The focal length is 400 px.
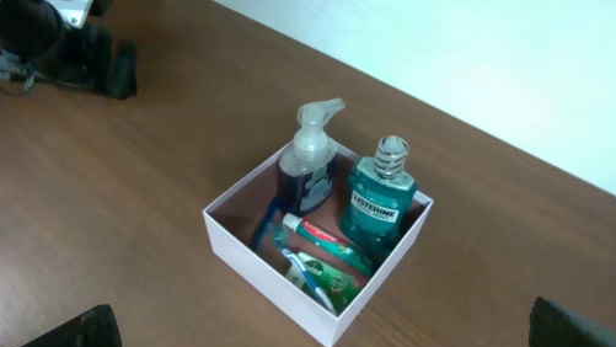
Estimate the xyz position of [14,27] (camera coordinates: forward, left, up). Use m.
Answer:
(0.322, 0.237, 0.118)

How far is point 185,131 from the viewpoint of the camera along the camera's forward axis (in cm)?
66.1

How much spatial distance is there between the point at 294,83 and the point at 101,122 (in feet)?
1.132

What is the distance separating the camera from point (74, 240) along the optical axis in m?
0.516

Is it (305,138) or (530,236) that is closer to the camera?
(305,138)

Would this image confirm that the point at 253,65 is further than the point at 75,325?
Yes

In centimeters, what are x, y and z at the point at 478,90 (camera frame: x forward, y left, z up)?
(66.6, -28.6, 13.9)

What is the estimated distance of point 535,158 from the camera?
26.03 inches

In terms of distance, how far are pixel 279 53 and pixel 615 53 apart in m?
0.564

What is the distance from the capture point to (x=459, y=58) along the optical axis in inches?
25.88

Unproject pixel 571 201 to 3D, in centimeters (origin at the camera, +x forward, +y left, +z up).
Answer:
(60.4, -40.3, -4.2)

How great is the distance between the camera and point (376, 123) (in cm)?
69.7

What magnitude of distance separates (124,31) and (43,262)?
55.7 cm

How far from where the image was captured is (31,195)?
55.9 cm

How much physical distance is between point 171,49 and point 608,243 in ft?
2.725

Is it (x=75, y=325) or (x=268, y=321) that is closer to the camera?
(x=75, y=325)

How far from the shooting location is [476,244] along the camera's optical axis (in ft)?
1.786

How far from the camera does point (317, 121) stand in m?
0.450

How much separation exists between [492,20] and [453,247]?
340 mm

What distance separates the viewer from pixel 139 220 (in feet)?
1.773

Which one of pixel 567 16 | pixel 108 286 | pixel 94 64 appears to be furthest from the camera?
pixel 567 16

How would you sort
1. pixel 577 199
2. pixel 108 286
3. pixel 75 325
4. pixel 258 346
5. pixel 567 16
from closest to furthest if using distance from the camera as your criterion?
pixel 75 325, pixel 258 346, pixel 108 286, pixel 567 16, pixel 577 199

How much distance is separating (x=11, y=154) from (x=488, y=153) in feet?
2.488
